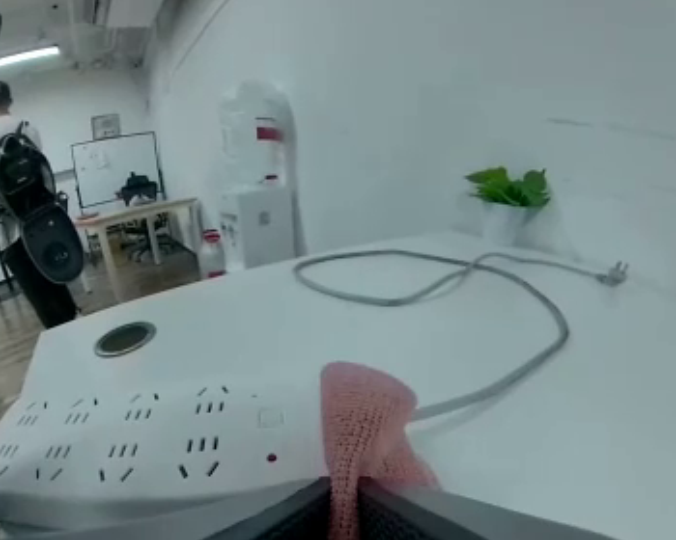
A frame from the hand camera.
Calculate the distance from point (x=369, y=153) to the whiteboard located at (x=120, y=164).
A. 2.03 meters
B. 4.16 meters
B
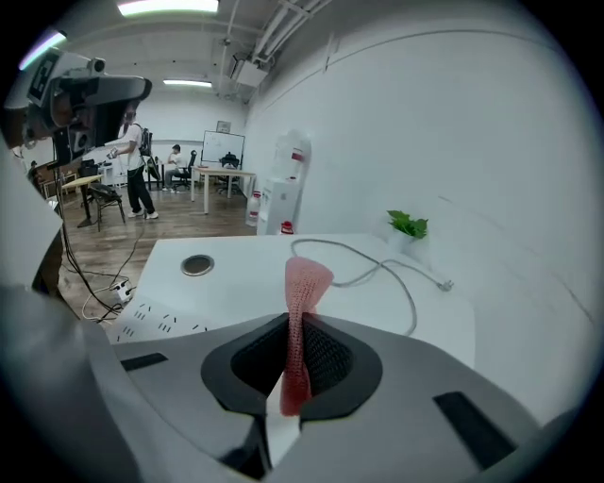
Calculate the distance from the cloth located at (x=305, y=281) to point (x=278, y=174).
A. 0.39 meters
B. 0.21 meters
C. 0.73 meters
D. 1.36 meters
D
